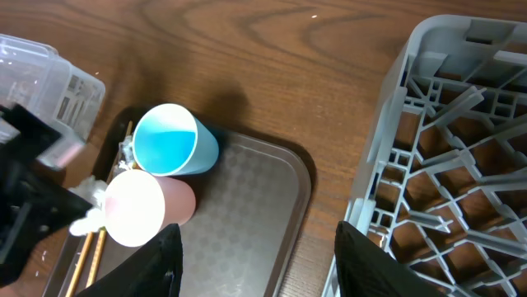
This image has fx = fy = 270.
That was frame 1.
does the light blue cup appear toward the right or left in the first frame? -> Left.
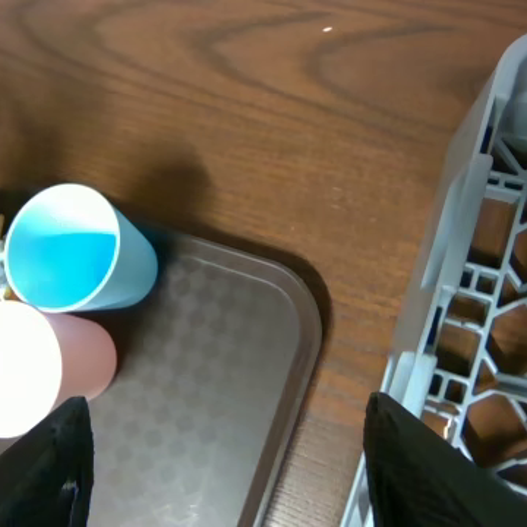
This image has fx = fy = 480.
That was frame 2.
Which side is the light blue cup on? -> Left.
